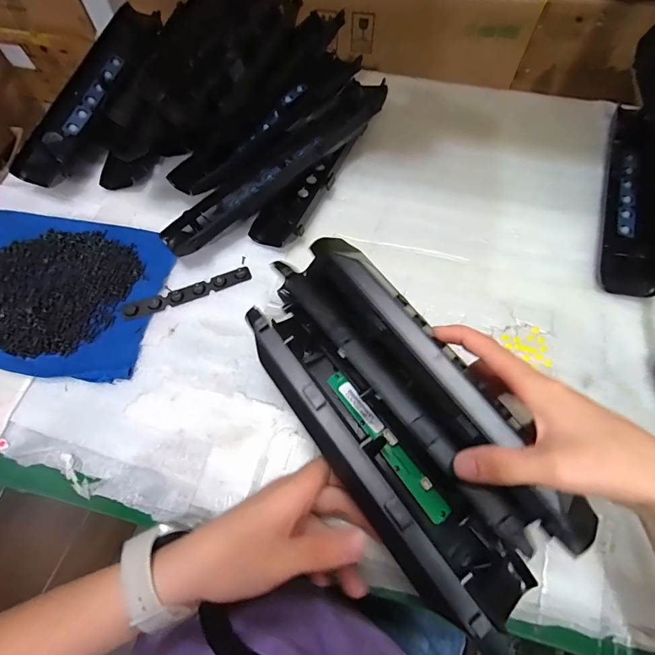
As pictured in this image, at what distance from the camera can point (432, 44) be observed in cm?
87.7

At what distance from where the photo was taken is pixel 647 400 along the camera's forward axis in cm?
33.2

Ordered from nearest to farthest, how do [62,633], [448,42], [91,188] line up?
[62,633]
[91,188]
[448,42]

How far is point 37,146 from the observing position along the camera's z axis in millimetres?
416

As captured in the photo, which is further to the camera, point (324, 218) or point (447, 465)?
point (324, 218)

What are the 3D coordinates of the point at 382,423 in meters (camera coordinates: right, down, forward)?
(0.046, 0.080, 0.321)

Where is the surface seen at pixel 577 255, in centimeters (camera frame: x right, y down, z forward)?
(25.2, -7.2, 39.0)

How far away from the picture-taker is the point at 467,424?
0.822 feet

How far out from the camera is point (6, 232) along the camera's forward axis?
1.363 feet

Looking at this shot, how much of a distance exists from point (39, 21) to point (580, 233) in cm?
168.6

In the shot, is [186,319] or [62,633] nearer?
[62,633]

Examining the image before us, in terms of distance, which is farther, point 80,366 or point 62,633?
point 80,366

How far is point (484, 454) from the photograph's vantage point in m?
0.234

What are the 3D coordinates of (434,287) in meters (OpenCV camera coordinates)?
(0.106, -0.040, 0.384)

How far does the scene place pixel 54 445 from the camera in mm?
326

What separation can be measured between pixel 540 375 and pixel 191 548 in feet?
0.794

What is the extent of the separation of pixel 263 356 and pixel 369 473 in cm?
11.5

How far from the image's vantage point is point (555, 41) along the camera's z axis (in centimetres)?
88.8

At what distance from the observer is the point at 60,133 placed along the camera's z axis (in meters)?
0.433

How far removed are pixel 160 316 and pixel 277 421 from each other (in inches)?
6.19

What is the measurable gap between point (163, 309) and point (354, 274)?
7.78 inches

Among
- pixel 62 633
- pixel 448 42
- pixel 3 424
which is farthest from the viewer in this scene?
pixel 448 42

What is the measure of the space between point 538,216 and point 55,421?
0.510m
